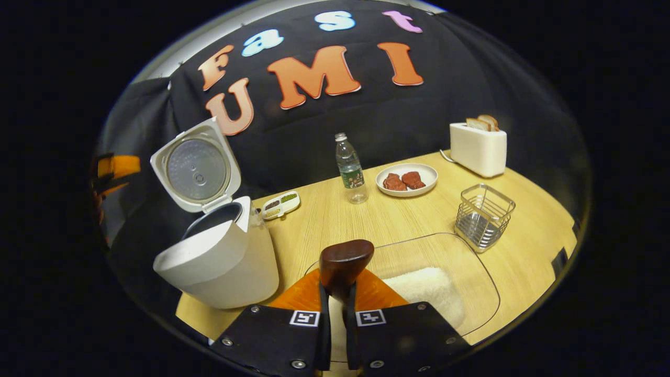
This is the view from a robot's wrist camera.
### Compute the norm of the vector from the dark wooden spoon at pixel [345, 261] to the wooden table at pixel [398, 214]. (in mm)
345mm

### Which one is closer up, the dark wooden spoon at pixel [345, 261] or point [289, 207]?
the dark wooden spoon at pixel [345, 261]

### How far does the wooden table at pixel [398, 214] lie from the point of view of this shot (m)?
0.391m

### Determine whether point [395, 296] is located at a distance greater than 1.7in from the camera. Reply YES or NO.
YES

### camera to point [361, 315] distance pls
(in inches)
2.5in

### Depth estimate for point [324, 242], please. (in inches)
15.0in

